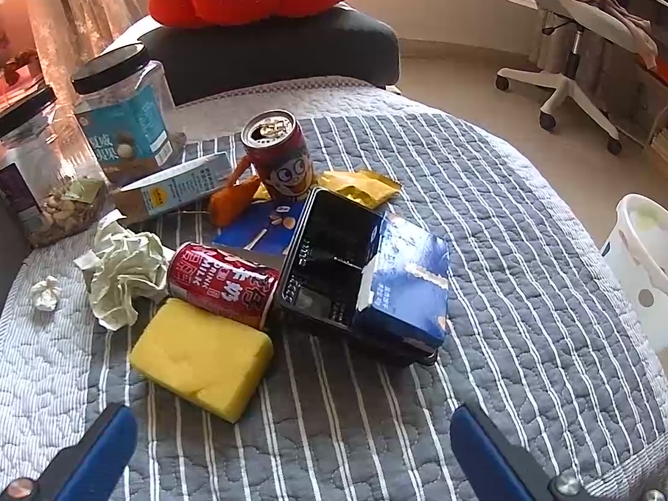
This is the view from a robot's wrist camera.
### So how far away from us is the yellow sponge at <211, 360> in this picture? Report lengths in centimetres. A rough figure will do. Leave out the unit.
24

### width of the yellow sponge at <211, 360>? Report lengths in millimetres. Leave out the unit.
61

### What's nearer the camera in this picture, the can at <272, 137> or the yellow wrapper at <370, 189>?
can

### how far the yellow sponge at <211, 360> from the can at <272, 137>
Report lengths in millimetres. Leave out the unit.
185

